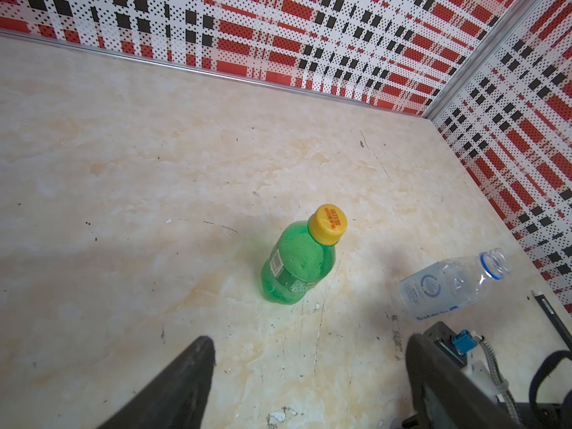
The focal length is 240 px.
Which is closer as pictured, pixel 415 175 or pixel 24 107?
pixel 24 107

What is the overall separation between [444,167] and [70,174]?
778 mm

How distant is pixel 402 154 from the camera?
0.602 metres

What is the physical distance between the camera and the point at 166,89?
0.450m

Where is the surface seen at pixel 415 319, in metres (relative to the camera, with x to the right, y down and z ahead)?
(0.187, 0.141, 0.331)

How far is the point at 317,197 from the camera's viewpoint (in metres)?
0.429

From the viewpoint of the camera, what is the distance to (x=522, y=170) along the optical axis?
1.922ft

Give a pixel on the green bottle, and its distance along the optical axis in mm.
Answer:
(299,265), 225 mm

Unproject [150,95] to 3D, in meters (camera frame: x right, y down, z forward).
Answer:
(-0.226, -0.189, 0.432)

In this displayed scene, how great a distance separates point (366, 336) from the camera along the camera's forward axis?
320mm

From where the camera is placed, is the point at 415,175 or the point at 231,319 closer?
the point at 231,319

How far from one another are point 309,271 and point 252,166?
244 mm

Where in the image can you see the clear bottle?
[445, 284]

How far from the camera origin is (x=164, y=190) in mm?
347

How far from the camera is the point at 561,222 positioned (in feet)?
1.715

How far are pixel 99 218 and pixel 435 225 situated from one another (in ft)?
1.873

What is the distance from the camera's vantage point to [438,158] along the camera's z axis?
0.652 metres

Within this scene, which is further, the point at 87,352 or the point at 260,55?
the point at 260,55

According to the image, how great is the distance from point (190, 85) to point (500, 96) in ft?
2.637
